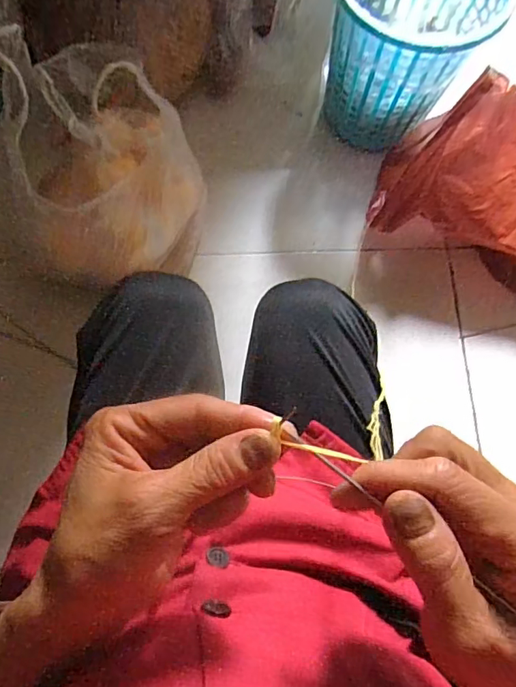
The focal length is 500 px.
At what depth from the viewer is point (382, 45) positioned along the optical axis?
2.579 ft

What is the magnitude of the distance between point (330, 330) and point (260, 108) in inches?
25.65

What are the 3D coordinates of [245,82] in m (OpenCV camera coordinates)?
(-0.027, -0.461, 0.978)

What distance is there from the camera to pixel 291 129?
3.314ft

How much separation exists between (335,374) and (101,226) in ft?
1.302

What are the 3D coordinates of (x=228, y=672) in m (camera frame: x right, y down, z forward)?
(-0.014, 0.156, 0.217)

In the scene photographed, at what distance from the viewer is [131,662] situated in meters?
0.217

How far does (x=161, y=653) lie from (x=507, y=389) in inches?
30.67

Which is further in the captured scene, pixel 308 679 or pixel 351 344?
pixel 351 344

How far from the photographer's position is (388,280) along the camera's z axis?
882 millimetres

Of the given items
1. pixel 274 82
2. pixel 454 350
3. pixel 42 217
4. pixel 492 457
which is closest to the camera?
pixel 42 217

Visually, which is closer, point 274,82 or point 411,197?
point 411,197

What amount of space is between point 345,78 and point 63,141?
0.465 meters

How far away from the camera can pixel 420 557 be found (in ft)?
0.607

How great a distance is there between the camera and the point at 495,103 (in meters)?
0.808

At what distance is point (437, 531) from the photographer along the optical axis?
7.36 inches

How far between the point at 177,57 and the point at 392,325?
0.557 m

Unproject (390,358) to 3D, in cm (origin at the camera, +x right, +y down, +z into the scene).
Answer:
(22.4, 3.1, 87.4)

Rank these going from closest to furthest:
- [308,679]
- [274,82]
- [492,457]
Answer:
[308,679] < [492,457] < [274,82]

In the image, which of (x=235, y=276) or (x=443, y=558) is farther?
(x=235, y=276)

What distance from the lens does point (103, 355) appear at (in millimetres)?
454

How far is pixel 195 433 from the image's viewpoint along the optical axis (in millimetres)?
219

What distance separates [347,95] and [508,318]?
1.506ft
